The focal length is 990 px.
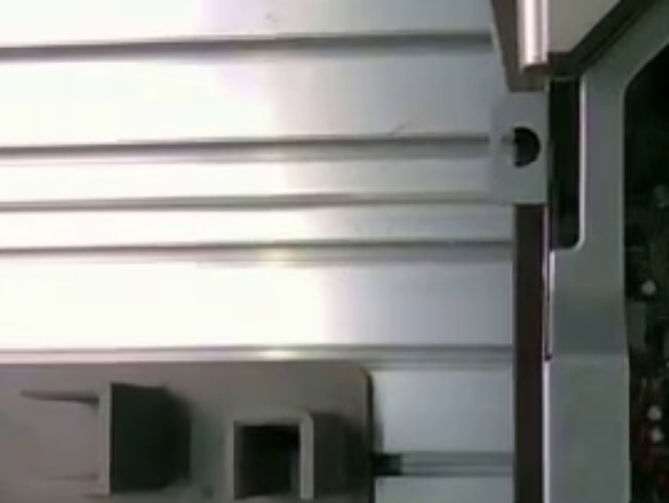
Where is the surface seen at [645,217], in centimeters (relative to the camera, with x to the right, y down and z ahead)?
(10.7, -1.2, 33.3)

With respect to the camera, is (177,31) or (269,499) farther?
(177,31)

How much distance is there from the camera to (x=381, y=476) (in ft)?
1.18

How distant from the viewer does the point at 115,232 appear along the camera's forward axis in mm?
402

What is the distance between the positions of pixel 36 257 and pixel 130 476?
0.10 m

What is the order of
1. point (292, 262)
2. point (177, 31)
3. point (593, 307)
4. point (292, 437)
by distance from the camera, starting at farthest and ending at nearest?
point (177, 31), point (292, 262), point (292, 437), point (593, 307)

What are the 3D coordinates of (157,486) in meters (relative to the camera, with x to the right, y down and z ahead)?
(-0.064, 0.086, 0.368)

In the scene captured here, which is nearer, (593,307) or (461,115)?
(593,307)

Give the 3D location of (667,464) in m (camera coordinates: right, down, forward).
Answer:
(0.112, 0.071, 0.315)

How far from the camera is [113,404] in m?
0.34

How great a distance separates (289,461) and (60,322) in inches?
4.24

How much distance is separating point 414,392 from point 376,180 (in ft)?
0.27

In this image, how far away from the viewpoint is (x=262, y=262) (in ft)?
1.27

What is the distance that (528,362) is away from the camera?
13.21 inches

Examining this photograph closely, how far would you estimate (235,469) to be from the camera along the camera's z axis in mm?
328

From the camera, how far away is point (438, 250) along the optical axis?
37.0 cm

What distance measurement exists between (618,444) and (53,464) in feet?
0.86

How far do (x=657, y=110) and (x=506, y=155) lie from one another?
0.481ft

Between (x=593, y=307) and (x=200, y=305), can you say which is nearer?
(x=593, y=307)

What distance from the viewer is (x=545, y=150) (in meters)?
0.21

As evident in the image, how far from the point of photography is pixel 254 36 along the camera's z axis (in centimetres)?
40.1

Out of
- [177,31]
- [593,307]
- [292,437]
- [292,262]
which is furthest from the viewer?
[177,31]

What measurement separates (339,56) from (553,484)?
242 mm
